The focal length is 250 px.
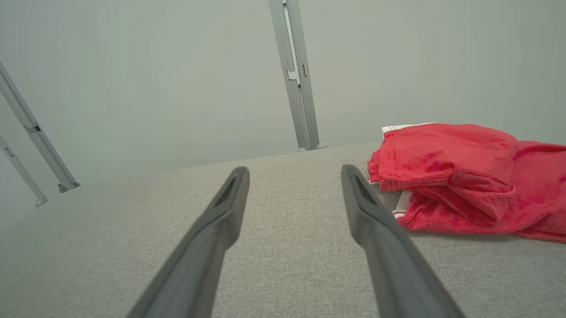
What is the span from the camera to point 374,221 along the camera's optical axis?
8.1 cm

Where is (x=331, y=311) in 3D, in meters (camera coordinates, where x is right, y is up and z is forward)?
(0.043, -0.134, 0.216)

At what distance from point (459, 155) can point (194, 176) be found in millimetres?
443

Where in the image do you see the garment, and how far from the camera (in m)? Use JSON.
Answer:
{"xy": [475, 179], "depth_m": 0.224}

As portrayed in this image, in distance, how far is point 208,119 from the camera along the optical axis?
828 mm

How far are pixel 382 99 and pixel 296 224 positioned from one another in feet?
1.844

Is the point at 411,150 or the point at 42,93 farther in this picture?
the point at 42,93

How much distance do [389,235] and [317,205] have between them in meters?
0.262

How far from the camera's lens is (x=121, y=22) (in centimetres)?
71.9

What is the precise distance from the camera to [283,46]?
0.693 meters

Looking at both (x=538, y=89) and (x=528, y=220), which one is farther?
(x=538, y=89)

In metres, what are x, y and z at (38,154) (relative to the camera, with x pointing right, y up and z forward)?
(-1.008, 0.018, 0.988)

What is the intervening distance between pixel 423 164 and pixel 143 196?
0.470 meters

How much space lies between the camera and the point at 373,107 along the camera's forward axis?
0.739m

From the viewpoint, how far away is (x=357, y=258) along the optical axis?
9.95 inches

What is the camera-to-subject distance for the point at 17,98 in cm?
88.2

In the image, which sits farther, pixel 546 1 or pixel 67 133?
pixel 67 133

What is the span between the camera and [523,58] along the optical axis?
0.619m
